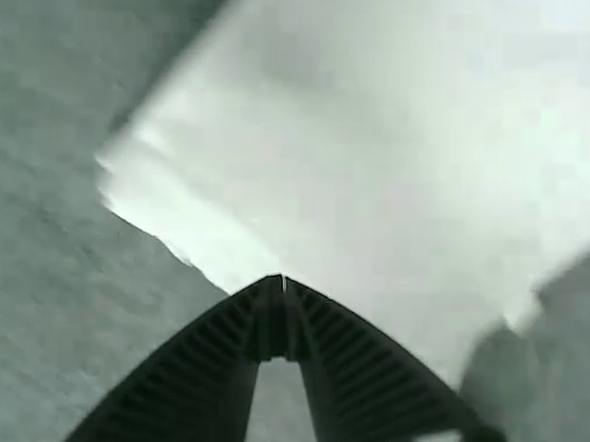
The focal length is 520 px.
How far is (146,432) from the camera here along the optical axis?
8.4 centimetres

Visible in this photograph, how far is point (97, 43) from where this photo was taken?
191 mm

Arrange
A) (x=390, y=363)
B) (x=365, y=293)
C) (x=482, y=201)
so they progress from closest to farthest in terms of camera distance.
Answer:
(x=390, y=363) < (x=482, y=201) < (x=365, y=293)

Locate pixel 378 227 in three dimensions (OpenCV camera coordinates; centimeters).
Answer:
(3.3, 0.3, 20.7)

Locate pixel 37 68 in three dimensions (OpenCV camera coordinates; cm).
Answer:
(-9.4, -5.6, 19.5)

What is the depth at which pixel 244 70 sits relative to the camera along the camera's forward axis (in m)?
0.19

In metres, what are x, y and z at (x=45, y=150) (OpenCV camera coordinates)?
(-0.096, -0.027, 0.206)

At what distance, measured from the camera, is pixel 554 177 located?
0.19 m

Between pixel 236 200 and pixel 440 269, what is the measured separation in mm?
86

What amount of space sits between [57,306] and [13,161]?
64 mm

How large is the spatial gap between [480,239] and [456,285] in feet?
0.07

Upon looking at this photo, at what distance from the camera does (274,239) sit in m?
0.21

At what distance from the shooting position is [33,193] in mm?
212

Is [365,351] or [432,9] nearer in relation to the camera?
[365,351]

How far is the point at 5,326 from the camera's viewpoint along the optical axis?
23.4 cm

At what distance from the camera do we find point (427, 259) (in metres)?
0.21

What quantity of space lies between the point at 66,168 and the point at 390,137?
4.94 inches

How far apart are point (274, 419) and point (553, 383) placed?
12.4 cm

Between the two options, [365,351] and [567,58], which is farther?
[567,58]

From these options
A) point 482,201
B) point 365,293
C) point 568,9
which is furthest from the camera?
point 365,293

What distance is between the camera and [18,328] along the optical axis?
0.767 ft

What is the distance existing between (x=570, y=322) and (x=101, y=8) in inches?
8.67

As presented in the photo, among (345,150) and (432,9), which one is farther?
(345,150)
